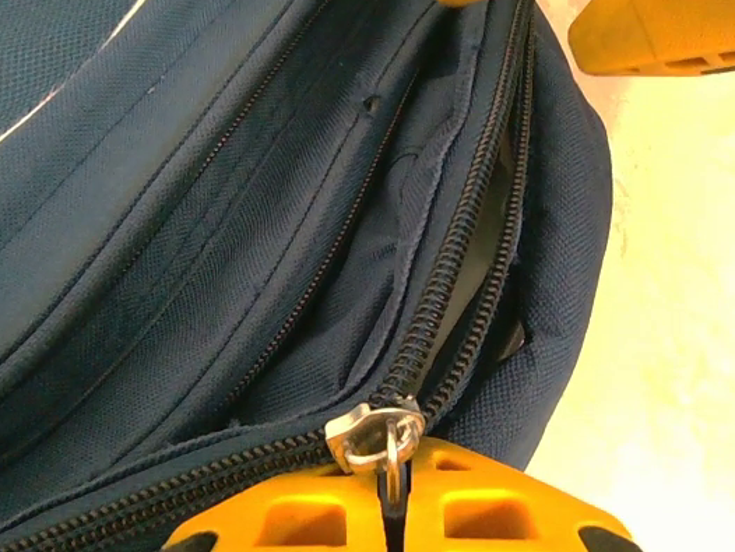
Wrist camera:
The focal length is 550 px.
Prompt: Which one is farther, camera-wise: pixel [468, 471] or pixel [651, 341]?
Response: pixel [651, 341]

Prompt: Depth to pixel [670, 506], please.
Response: 16.3 centimeters

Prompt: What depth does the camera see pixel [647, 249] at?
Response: 20.3 centimeters

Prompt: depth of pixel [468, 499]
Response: 7.1 centimeters

